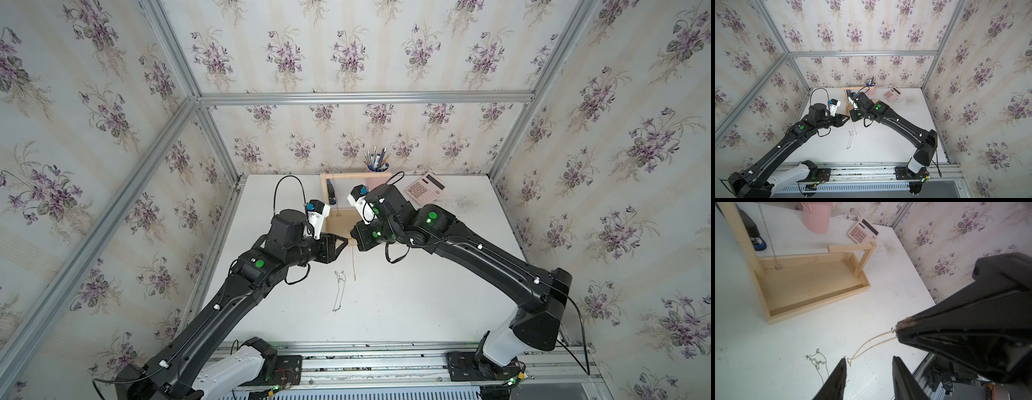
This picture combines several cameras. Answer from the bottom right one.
I want to know how far the blue-black stapler at column 754, row 234 is from the camera. Use centimetres.
Answer: Relative to the camera, the blue-black stapler at column 754, row 234 sits at a depth of 27.9cm.
In this wrist-cam shot, should you move up or down to point straight at the blue-black stapler at column 754, row 234?
Answer: To aim directly at the blue-black stapler at column 754, row 234, the end effector must shift, in its own camera frame, up.
Give the horizontal offset in the image from the fingertips to the blue-black stapler at column 754, row 234. Use centimetres.
Answer: Measured sideways from the fingers, the position of the blue-black stapler at column 754, row 234 is 29.4cm to the left.
